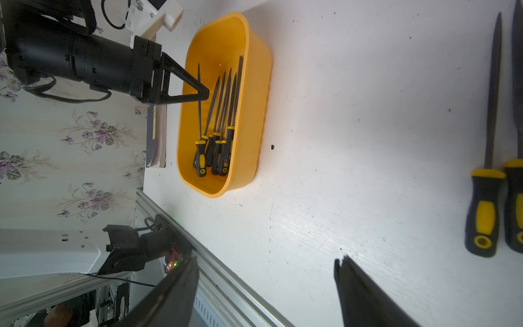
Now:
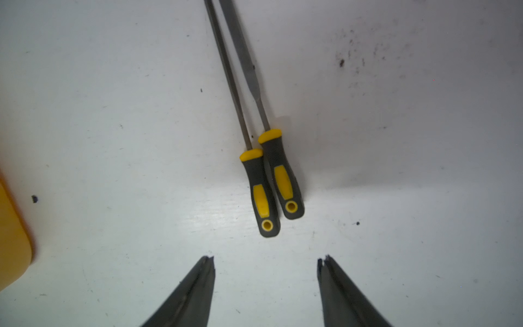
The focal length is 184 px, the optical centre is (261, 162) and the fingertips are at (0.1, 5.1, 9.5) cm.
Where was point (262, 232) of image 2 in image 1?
[470, 245]
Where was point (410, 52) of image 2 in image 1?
out of view
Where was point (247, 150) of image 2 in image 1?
[485, 168]
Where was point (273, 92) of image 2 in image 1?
out of view
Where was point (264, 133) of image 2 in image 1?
[516, 160]
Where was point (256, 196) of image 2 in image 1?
[480, 211]
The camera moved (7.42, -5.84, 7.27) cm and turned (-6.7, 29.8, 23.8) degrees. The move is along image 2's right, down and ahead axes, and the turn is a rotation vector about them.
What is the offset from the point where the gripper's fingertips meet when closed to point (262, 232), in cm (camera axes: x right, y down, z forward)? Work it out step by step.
Same point in image 1: (470, 245)
Lens distortion: small
Corrected for the turn = (470, 245) rotated by (6.7, -29.8, -23.8) degrees = (329, 154)
Disparity in y = 154 - 232 = -78 px
Pixels from centre = 154 - 162 = -8 px
Depth = (focal length * move down - pixels from centre * move ahead) / disparity = (184 * (-5.84) - (-8) * 7.27) / (-78) = (-1074.56 - (-58.16)) / (-78) = -1016.4 / (-78) = 13.0 cm
Right of the camera ≈ 0.1 cm
Down from the camera ≈ 4.6 cm
From the fingertips = (right, down, depth) - fingertips = (0.1, 4.6, 13.0) - (0.1, 5.1, 9.5) = (0.0, -0.5, 3.5) cm
Would the fingertips close on that exact spot? no
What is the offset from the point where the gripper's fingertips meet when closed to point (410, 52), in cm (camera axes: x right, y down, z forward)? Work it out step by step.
Same point in image 1: out of view, so can't triangulate
Estimated depth ≈ 10.7 cm
Right of the camera ≈ 8.7 cm
Down from the camera ≈ -6.0 cm
From the fingertips = (right, down, depth) - fingertips = (8.7, -6.0, 10.7) - (0.1, 5.1, 9.5) = (8.6, -11.1, 1.2) cm
Would the fingertips close on that exact spot? no
